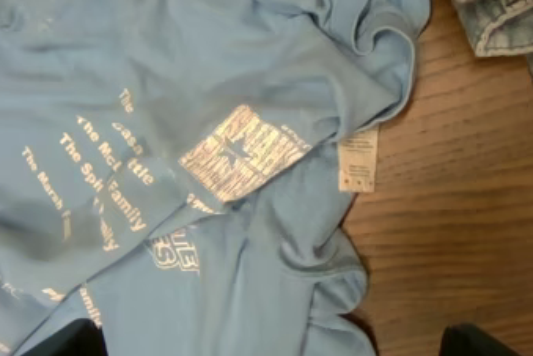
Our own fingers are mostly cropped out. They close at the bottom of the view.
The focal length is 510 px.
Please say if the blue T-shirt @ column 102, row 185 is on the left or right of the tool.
Left
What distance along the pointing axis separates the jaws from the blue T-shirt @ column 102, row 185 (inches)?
Approx. 9.2 inches
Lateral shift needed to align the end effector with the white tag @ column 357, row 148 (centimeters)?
4.9 centimeters right
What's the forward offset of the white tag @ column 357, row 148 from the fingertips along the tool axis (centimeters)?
Approx. 19.9 centimeters
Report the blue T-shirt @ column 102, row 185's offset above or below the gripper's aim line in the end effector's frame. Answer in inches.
3.4 inches down
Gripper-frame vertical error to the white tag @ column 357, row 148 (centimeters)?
4.4 centimeters down
